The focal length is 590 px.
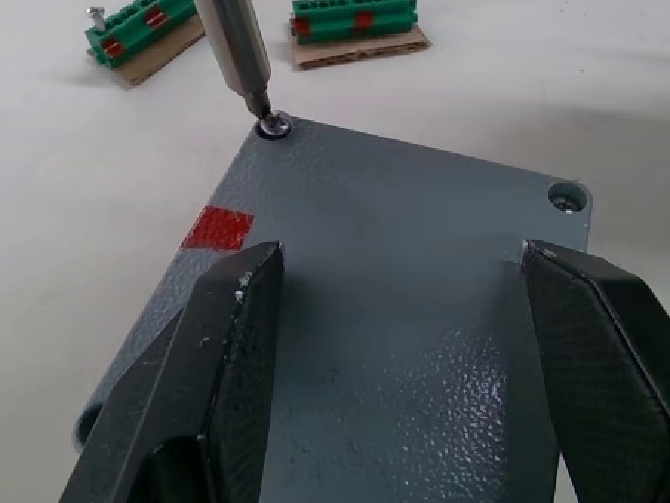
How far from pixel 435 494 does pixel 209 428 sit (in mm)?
42

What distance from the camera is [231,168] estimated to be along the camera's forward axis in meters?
0.118

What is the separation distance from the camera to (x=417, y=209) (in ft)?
0.366

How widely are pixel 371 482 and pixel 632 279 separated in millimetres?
45

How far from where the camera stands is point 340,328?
3.94 inches

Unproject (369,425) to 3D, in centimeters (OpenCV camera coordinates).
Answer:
(0.5, 2.5, 8.6)

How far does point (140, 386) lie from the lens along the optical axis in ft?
0.214

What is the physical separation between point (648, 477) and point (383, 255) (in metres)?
0.057

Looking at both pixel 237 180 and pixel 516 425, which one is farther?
pixel 237 180

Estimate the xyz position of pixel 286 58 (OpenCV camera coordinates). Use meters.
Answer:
(-0.019, -0.074, 0.221)

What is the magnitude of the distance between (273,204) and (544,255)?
0.052m

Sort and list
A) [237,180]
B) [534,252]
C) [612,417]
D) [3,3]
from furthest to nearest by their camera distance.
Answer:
[3,3], [237,180], [534,252], [612,417]

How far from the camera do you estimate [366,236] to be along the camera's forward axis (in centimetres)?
10.9

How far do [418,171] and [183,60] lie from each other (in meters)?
0.144

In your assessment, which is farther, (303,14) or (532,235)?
(303,14)

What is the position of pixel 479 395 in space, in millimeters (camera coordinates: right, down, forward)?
(23, 23, 93)

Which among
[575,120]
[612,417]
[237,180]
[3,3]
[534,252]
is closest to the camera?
[612,417]

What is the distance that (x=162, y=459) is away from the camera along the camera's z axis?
56 mm

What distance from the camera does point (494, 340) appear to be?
9.8 cm

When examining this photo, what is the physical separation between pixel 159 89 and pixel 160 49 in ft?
0.062

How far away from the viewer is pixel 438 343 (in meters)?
0.098

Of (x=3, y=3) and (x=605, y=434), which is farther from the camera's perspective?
(x=3, y=3)

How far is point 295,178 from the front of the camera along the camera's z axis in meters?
0.116
